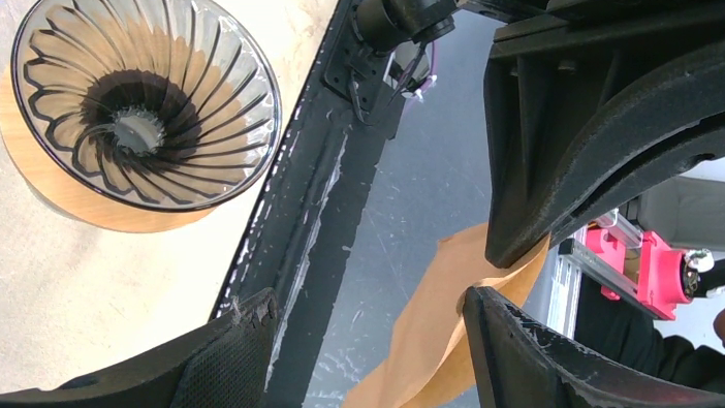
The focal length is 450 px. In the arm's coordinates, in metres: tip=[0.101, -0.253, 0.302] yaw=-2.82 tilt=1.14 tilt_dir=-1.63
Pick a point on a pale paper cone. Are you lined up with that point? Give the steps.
Pale paper cone: at (395, 394)
Spot straight below the gripper: (171, 299)
Error right in the picture ≈ 0.028 m
Error up in the picture ≈ -0.039 m
Picture right, in the arm's axes = (cos(yaw), sin(yaw)) = (cos(-2.82), sin(-2.82)) = (-0.949, -0.316)
Picture up, in the arm's axes = (-sin(yaw), cos(yaw)) = (0.316, -0.949)
Move = error right × picture right + error up × picture up = 0.028 × (-0.949, -0.316) + (-0.039) × (0.316, -0.949) = (-0.039, 0.028) m
Goal = tip + move = (0.101, -0.253) + (-0.039, 0.028) = (0.062, -0.225) m
Distance to move = √((-0.039)² + 0.028²) = 0.048 m
Lined up (within 0.02 m)? 0.048 ≥ 0.02, so no
